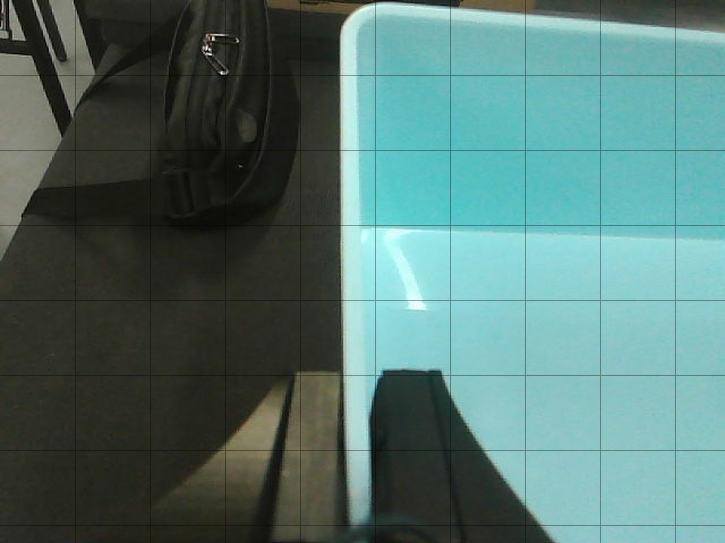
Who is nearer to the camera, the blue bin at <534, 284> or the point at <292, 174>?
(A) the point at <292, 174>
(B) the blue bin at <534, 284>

(B) the blue bin at <534, 284>

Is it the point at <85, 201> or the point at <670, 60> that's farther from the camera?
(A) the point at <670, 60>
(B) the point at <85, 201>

(B) the point at <85, 201>

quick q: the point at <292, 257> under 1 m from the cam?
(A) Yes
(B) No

(A) Yes

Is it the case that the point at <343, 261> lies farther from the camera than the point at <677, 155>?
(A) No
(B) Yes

(A) No

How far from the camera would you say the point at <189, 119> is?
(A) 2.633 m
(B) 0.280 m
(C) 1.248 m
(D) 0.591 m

(D) 0.591 m

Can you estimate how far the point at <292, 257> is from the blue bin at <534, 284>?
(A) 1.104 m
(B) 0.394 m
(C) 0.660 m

(B) 0.394 m

